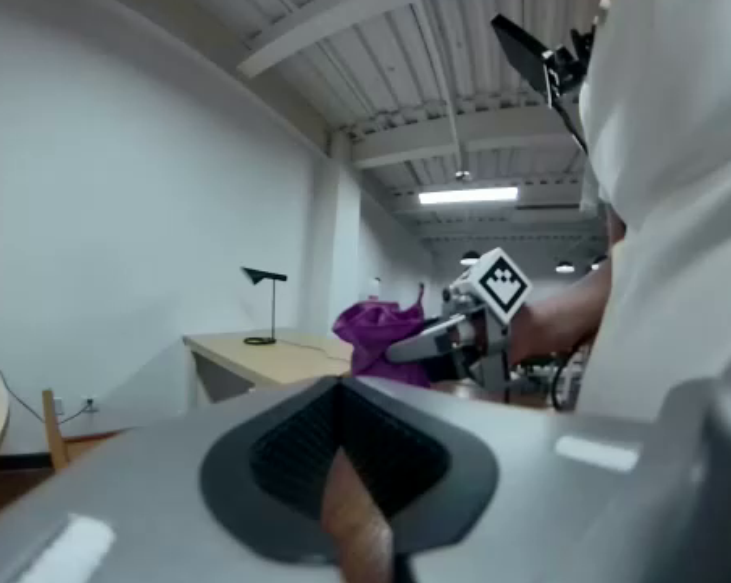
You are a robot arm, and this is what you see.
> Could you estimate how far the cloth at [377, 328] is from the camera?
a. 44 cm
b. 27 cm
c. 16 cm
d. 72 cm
b
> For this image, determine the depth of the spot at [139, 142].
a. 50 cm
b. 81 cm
b
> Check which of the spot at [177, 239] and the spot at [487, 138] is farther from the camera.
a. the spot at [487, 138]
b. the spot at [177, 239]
a
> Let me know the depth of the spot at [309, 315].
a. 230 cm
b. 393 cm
a
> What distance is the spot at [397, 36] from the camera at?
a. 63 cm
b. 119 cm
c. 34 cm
b
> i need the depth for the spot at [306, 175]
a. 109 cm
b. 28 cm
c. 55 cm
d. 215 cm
d
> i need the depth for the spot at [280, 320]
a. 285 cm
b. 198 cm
b
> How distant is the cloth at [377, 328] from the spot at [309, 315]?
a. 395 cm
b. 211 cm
b
